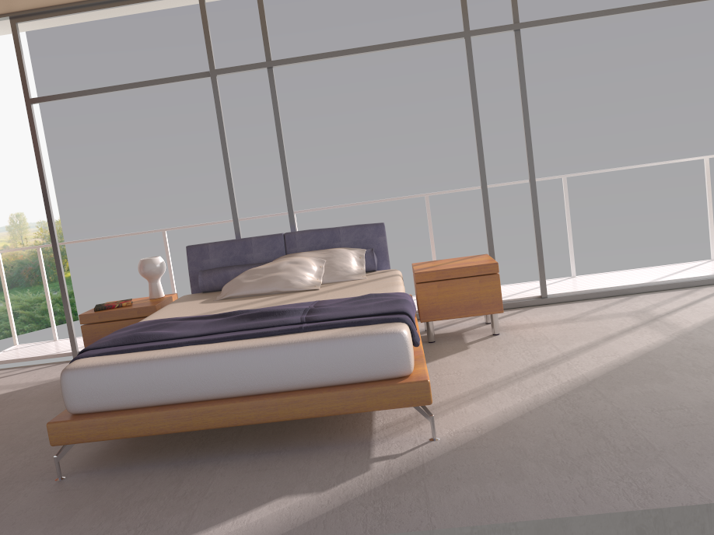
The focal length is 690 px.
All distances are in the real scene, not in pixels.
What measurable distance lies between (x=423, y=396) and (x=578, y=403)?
89 centimetres

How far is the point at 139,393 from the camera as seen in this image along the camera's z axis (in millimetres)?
3492

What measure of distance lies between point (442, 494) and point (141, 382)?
162 centimetres

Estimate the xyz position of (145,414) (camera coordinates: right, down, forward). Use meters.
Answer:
(-1.07, 0.74, 3.46)

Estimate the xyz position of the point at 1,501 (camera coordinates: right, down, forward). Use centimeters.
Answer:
(-174, 115, 335)

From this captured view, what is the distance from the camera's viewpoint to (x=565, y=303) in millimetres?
6068

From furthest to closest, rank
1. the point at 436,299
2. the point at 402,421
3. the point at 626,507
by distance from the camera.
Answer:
the point at 436,299
the point at 402,421
the point at 626,507

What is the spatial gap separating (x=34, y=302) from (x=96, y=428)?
72.4 feet

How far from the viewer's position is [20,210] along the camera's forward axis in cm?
2300

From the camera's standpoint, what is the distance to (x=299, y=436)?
3.71m

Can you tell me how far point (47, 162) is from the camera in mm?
23694

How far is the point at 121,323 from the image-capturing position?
5356 millimetres

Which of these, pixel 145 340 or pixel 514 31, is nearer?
pixel 145 340

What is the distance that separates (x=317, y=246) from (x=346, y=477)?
281 cm

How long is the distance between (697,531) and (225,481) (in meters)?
1.99

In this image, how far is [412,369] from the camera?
3467 mm

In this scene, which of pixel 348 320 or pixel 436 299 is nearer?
pixel 348 320

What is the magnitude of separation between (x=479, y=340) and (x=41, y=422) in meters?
3.13

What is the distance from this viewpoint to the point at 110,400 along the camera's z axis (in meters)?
3.51

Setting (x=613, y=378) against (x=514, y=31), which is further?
(x=514, y=31)

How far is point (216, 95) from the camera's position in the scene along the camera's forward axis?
5.99 m

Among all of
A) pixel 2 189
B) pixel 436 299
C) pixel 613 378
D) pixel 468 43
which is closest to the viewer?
pixel 613 378

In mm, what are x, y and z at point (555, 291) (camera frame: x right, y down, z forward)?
(1788, 221, 6250)
